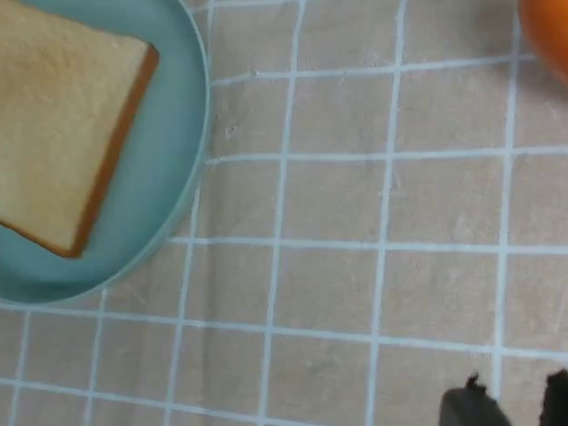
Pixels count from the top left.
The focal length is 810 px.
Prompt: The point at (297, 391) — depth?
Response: Approximately 35.6 cm.

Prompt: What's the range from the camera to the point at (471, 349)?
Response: About 33.1 cm.

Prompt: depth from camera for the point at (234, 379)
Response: Close to 37.0 cm.

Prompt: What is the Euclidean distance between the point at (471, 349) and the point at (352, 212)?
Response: Best guess: 7.8 cm.

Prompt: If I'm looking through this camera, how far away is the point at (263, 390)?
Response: Roughly 36.3 cm.

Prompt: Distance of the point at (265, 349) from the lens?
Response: 36.7 cm, roughly.

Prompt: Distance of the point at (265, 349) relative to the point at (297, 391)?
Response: Estimated: 2.4 cm.

